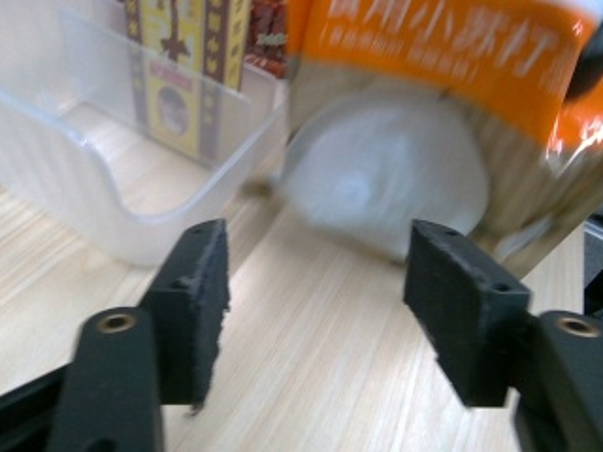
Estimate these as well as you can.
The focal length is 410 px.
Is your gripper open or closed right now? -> The gripper is open, with a wide gap between its two fingers.
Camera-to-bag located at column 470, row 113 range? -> 152 mm
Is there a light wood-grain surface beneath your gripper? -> Yes, there is.
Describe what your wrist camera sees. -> Two black gripper fingers reach in from the bottom over a pale wood-grain surface. At the upper left is a translucent plastic bin with yellow and dark packaging in or behind it. At the upper right is a blurry orange package with white Chinese characters and a see-through lower part showing something whitish.
